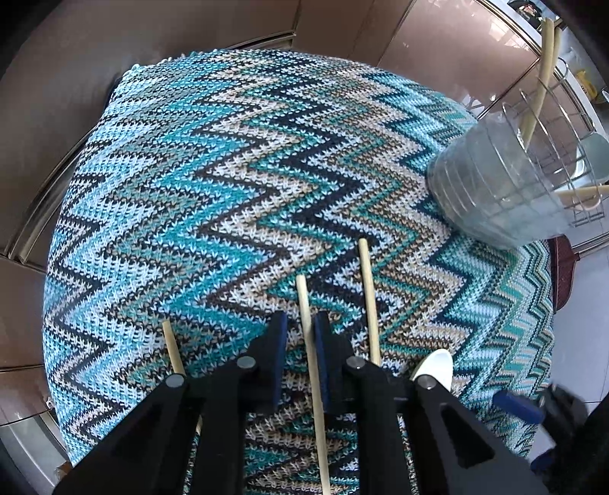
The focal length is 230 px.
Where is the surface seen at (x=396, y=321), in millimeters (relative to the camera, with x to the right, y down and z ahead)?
(58, 46, 133)

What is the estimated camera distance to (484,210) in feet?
0.433

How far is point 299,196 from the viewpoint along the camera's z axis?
142 mm

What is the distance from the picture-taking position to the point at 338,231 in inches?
5.54

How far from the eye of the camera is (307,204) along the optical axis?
0.141 m

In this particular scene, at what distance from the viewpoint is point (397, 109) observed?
191 mm

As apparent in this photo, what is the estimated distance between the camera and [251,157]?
0.143 m

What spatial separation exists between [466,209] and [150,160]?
0.754 feet

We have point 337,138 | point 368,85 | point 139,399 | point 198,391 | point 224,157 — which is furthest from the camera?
point 368,85

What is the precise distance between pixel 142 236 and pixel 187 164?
55mm

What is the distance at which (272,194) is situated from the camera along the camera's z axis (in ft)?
0.454

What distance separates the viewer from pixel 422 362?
0.121 metres

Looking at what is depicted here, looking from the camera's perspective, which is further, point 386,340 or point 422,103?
point 422,103

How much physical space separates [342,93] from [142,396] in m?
0.276

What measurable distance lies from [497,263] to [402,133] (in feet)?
0.511

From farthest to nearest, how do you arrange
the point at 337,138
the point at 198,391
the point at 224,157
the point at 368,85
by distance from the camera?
the point at 368,85, the point at 337,138, the point at 224,157, the point at 198,391

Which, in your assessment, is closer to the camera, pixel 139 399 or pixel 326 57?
pixel 139 399

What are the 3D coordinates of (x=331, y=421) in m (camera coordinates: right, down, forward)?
(0.016, 0.100, 0.108)

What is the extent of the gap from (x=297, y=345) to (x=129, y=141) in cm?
18.8

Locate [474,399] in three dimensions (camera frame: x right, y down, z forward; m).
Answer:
(0.148, 0.129, 0.129)

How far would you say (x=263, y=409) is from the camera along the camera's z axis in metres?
0.064

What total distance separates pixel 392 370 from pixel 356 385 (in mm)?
74
